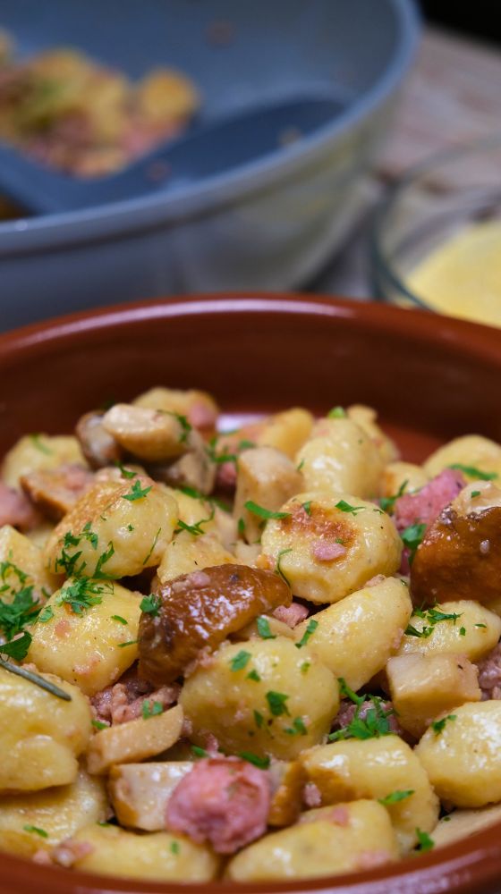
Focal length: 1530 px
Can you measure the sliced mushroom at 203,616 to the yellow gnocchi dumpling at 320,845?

4.8cm

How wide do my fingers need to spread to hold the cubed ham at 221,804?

1.9cm

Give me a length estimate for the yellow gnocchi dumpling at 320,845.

2.9cm

